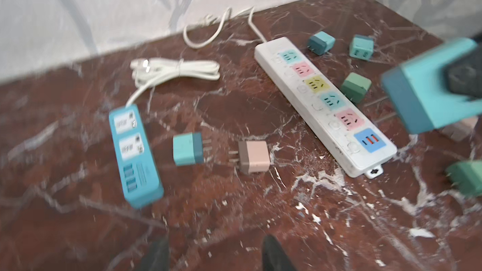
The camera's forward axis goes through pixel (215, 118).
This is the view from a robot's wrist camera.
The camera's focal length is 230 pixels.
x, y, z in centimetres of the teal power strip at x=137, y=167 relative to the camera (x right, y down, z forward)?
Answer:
(-11.5, 6.5, 33.1)
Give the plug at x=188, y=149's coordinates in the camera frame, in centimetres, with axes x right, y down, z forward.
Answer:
(-4.2, 4.3, 35.0)
